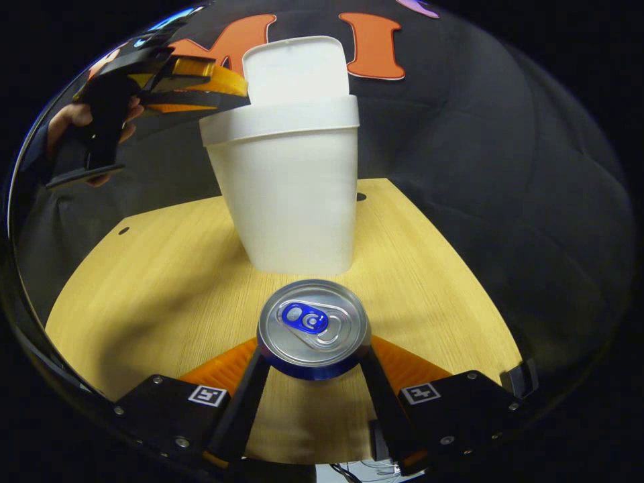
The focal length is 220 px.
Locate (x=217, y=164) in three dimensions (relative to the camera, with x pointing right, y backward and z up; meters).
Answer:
(-0.132, -0.236, 0.114)

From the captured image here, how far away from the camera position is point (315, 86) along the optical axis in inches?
11.80

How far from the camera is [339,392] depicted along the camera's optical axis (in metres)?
0.17

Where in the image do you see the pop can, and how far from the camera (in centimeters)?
(312, 329), 10.0 centimeters

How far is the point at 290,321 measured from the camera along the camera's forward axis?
0.10m

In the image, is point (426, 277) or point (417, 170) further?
point (417, 170)

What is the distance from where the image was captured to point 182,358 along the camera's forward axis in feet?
0.67

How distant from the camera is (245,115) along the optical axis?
180 millimetres

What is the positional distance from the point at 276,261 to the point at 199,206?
0.45 m

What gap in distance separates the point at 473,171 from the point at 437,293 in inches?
18.96

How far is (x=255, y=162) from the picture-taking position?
0.730 feet

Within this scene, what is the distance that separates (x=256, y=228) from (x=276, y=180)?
91mm

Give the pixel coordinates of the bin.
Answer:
[288,194]

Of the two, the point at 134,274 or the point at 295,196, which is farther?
the point at 134,274

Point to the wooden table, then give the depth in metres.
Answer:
[147,282], 0.333 metres

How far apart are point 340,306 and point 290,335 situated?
0.104 ft

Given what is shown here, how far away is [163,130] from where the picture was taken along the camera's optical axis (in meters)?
0.42

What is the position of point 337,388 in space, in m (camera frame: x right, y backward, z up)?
(0.018, -0.176, -0.174)

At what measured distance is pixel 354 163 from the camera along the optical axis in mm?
236
